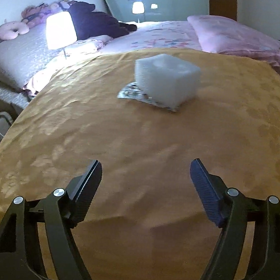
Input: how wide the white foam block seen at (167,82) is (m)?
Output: roughly 0.092 meters
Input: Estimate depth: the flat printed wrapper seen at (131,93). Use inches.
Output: It's about 8.7 inches away.
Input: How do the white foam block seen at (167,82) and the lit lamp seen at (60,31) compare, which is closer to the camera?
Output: The white foam block sits closer.
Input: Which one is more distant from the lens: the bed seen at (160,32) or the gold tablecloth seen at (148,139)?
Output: The bed sits farther back.
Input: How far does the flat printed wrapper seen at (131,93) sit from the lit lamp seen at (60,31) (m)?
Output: approx 0.681 meters
